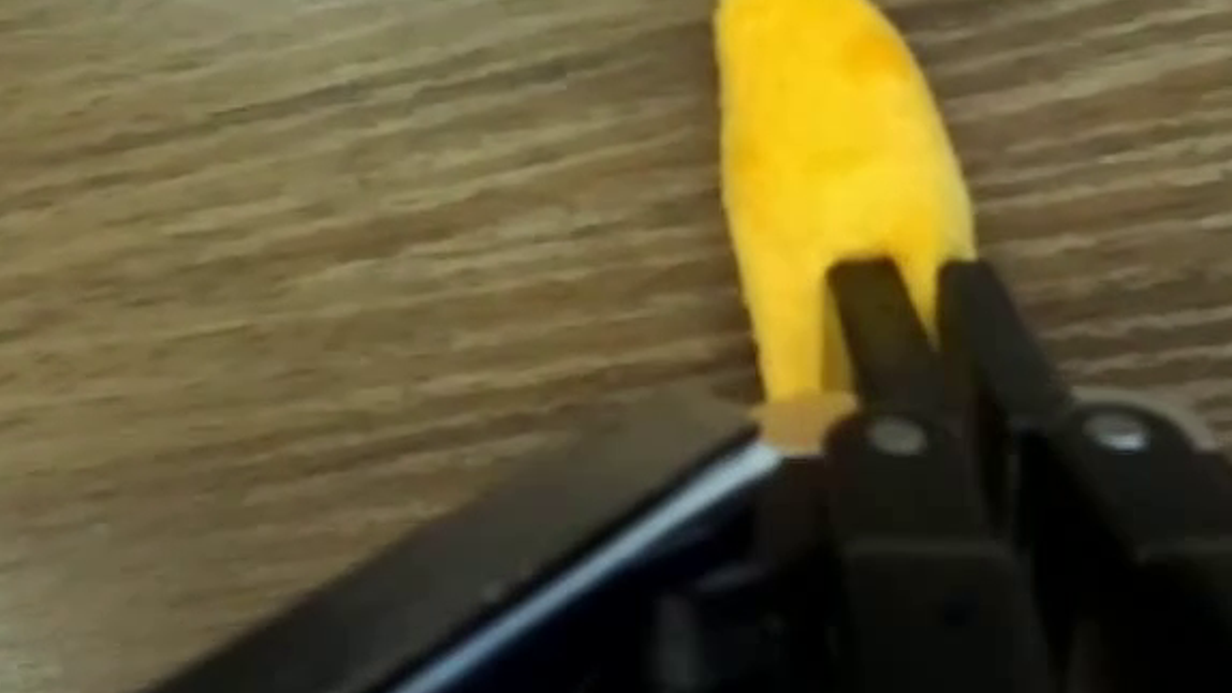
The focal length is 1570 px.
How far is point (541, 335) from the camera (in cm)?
20.4
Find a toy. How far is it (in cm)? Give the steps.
Location: (820, 112)
Opposite edges: (725, 206), (959, 164)
Span in the image = √((959 − 725)² + (206 − 164)²) = 238 px
True span ≈ 2.7 cm
Distance = focal length × true span ÷ span in the image = 1570 × 2.7 ÷ 238 = 17.8 cm
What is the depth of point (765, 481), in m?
0.129
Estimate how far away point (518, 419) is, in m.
0.206
